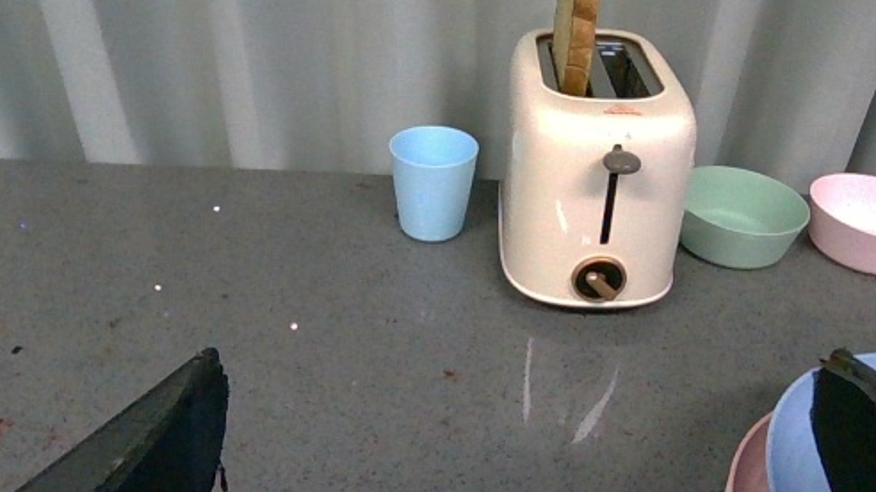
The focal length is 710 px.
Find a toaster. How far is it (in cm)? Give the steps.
Location: (590, 205)
Opposite edges: (507, 161), (688, 177)
Apparent span = √((688 - 507)² + (177 - 161)²) = 182 px
True span ≈ 13.0 cm
Depth = focal length × true span / apparent span = 710 × 13.0 / 182 = 50.7 cm
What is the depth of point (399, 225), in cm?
66.7
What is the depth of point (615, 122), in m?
0.483
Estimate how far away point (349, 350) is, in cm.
51.9
